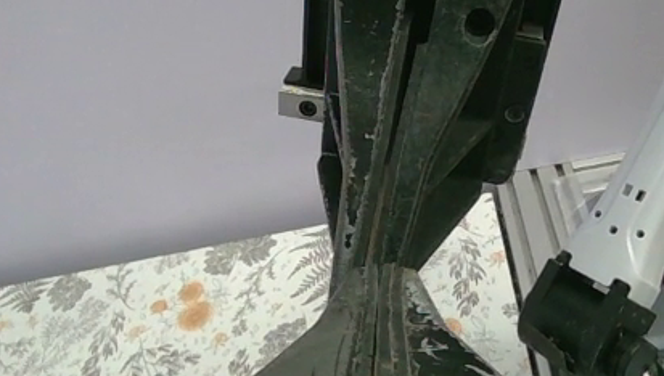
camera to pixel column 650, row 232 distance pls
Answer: roughly 44.6 centimeters
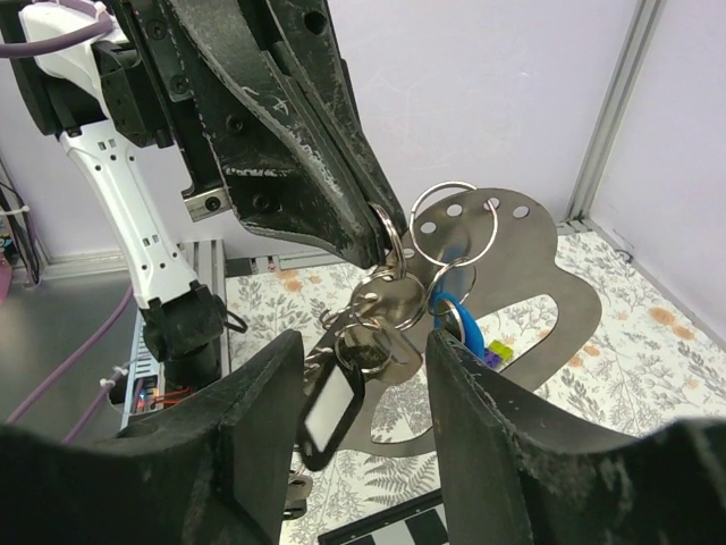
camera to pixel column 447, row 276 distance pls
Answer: roughly 15.1 centimeters
